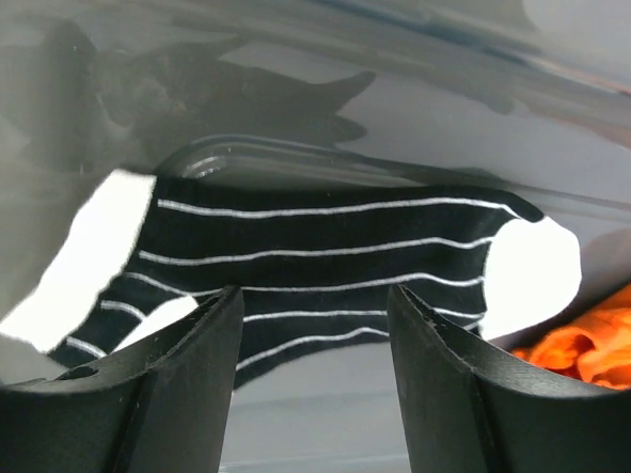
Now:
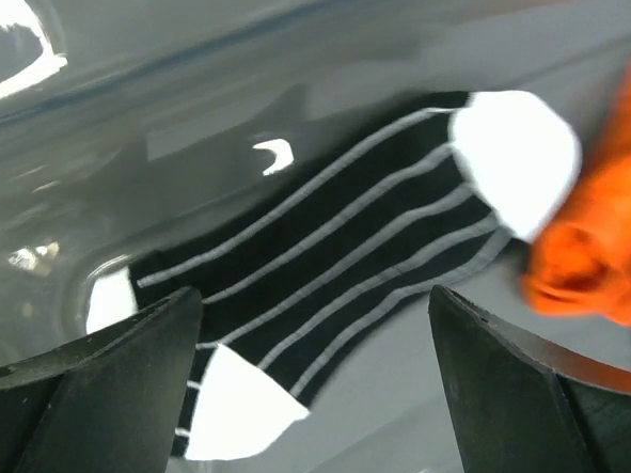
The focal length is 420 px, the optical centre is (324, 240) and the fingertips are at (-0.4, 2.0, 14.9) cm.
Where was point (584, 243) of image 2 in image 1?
[579, 352]
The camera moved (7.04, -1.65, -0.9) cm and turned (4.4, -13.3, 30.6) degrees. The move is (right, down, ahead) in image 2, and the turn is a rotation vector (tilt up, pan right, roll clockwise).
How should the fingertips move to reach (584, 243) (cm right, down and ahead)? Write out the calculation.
Match in image 1: (579, 352)
Lens distortion: small
Without the rotation = (579, 352) rotated by (-4.4, 13.3, -30.6) degrees = (777, 204)
Disparity in x = 777 - 584 = 193 px
Pixels from centre = 777 - 324 = 453 px
Depth = (focal length * move right - pixels from centre * move ahead) / disparity = (420 * 7.04 - 453 * (-0.9)) / 193 = (2956.8 - (-407.7)) / 193 = 3364.5 / 193 = 17.4 cm
Right of the camera: about 10.9 cm
Down from the camera: about 0.1 cm
From the fingertips = (right, down, depth) - fingertips = (10.9, 0.1, 17.4) - (-0.4, 2.0, 14.9) = (11.3, -1.9, 2.5) cm
Would the fingertips close on that exact spot? no
